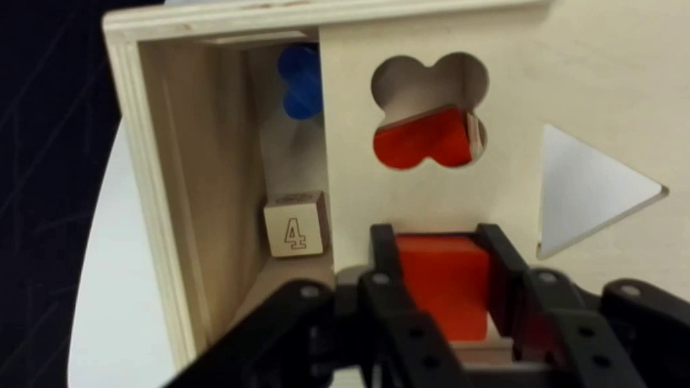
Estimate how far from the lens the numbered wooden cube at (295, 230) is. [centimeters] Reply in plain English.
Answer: The camera sees the numbered wooden cube at (295, 230) at a depth of 27.8 cm.
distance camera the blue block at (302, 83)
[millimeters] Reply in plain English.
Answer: The distance from the camera to the blue block at (302, 83) is 240 mm.
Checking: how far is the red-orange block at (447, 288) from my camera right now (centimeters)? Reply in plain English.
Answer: Seen from the camera, the red-orange block at (447, 288) lies at a depth of 15.5 cm.
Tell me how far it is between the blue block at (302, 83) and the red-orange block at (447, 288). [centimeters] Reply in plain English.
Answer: From the blue block at (302, 83) to the red-orange block at (447, 288) it is 13.2 cm.
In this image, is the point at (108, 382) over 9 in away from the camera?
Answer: Yes.
